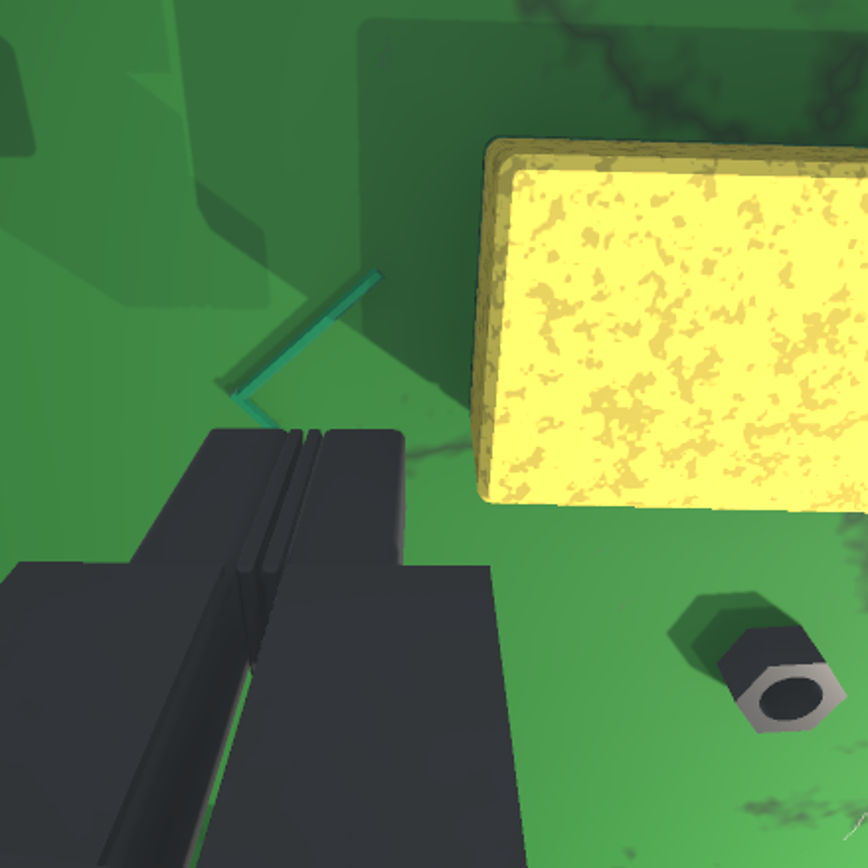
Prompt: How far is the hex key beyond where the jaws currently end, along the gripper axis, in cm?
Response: 4

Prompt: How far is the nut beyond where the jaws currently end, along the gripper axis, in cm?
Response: 3

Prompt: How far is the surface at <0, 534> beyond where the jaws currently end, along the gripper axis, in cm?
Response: 5

